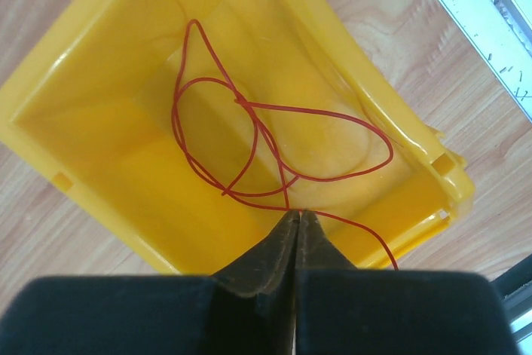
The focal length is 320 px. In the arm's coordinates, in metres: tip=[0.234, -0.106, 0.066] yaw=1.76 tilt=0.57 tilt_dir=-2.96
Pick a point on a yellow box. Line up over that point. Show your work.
Yellow box: at (84, 98)
Where the gripper would land: (301, 181)
Error right in the image ≈ -0.090 m
Error up in the image ≈ 0.055 m
Image right, in the arm's axes = (cos(yaw), sin(yaw)) = (cos(1.76), sin(1.76)) = (-0.188, 0.982)
Image up, in the arm's axes = (-sin(yaw), cos(yaw)) = (-0.982, -0.188)
Move = error right * image right + error up * image up = -0.090 * (-0.188, 0.982) + 0.055 * (-0.982, -0.188) = (-0.037, -0.099) m
Goal = tip + move = (0.234, -0.106) + (-0.037, -0.099) = (0.197, -0.205) m
Distance to move = sqrt((-0.037)^2 + (-0.099)^2) = 0.106 m
Lined up already (within 0.02 m)? 0.106 >= 0.02, so no
